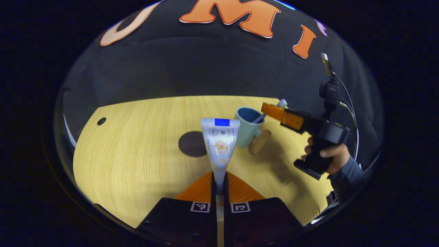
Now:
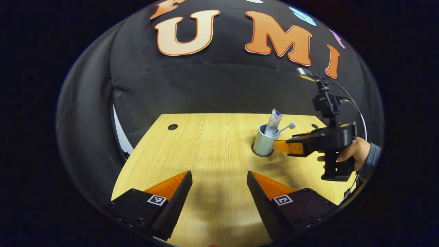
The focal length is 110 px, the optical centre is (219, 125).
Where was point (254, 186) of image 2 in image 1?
on the gripper
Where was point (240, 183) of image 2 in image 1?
hidden
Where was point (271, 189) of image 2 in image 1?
on the gripper
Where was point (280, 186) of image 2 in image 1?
on the gripper
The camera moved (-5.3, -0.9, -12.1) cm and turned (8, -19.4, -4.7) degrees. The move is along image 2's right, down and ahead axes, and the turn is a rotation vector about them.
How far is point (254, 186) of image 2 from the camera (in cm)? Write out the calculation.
Match in image 1: it moves with the camera, so can't triangulate
Depth by eye ≈ 10.4 cm
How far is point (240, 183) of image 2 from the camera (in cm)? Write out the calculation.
Match in image 1: hidden, so can't triangulate
Depth by eye ≈ 25.6 cm
